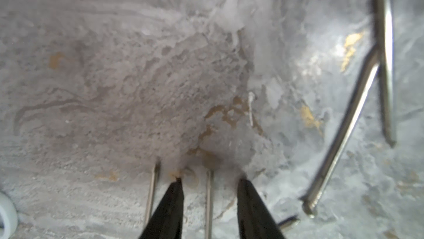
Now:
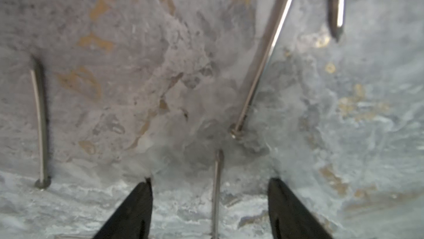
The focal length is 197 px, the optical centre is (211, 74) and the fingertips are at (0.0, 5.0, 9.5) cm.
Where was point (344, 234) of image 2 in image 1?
out of view
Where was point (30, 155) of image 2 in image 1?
[133, 224]
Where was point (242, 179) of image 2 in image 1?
out of view
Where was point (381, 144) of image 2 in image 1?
out of view
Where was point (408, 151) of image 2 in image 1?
out of view
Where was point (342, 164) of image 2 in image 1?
[404, 228]
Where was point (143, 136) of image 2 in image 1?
[228, 210]
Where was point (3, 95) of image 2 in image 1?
[123, 185]
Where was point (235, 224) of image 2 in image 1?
out of view
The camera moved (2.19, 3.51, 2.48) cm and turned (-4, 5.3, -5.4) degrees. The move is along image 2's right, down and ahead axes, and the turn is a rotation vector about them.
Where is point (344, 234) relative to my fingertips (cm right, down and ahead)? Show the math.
In image 1: out of view, so can't triangulate
Depth by eye ≈ 10.8 cm
Right of the camera ≈ 7.4 cm
Down from the camera ≈ 8.2 cm
Offset = (right, down, depth) − fingertips = (7.4, 8.2, 10.8) − (0.0, 5.0, 9.5) = (7.4, 3.2, 1.3) cm
Between the fingers? no
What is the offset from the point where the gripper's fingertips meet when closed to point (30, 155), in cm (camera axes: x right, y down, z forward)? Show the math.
In image 1: (133, 224)
Lens distortion: small
Corrected for the turn = (133, 224) rotated by (4, -5.3, 5.4) degrees = (102, 201)
Disparity in x = 102 − 30 = 72 px
Pixels from centre = 102 − 211 = -109 px
Depth = (focal length × move right − pixels from centre × move ahead) / disparity = (197 × 2.19 − (-109) × 2.48) / 72 = (431.43 − (-270.32)) / 72 = 701.75 / 72 = 9.7 cm
Right of the camera ≈ -9.0 cm
Down from the camera ≈ 3.8 cm
Offset = (right, down, depth) − fingertips = (-9.0, 3.8, 9.7) − (0.0, 5.0, 9.5) = (-9.0, -1.2, 0.2) cm
Between the fingers? no
